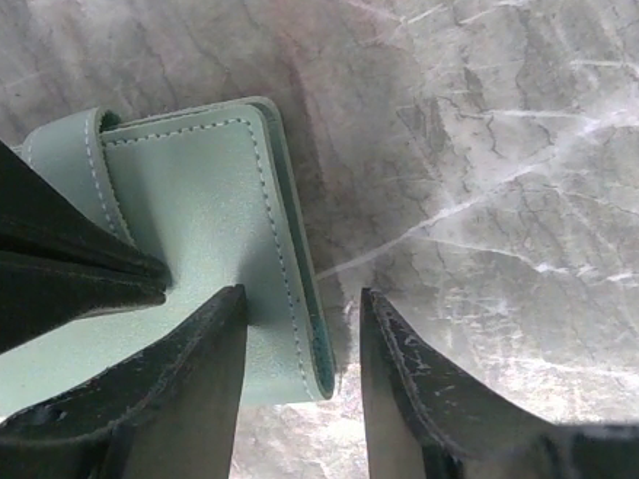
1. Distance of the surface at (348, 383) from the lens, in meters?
~0.168 m
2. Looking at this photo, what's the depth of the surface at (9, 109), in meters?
~0.174 m
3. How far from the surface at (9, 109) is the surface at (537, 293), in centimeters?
~14.8 cm
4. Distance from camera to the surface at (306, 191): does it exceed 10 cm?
yes
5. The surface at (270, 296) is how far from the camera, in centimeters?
~15.1 cm
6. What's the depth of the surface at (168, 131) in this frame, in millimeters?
~144 mm
